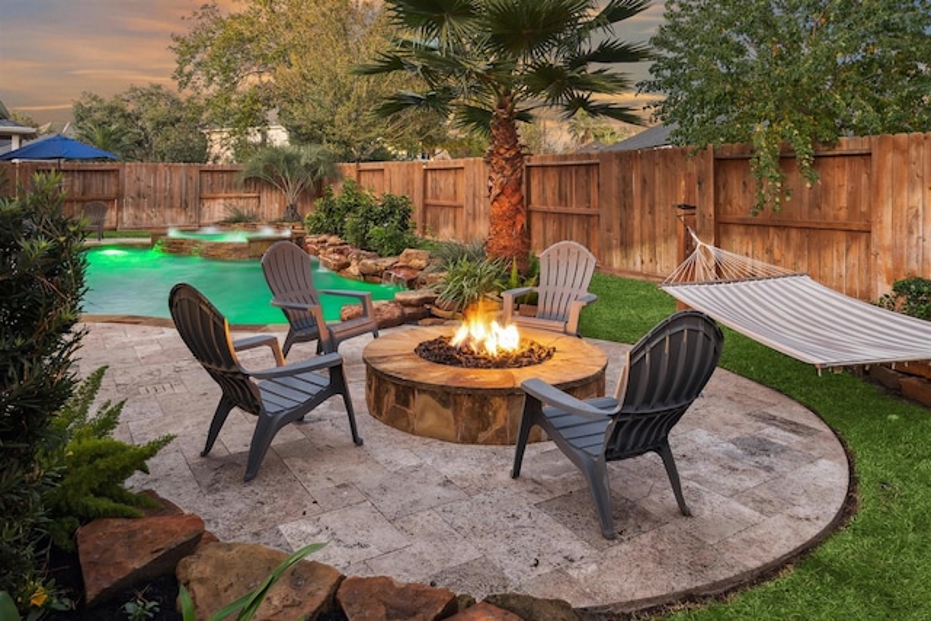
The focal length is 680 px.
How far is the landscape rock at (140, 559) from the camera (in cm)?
202.3
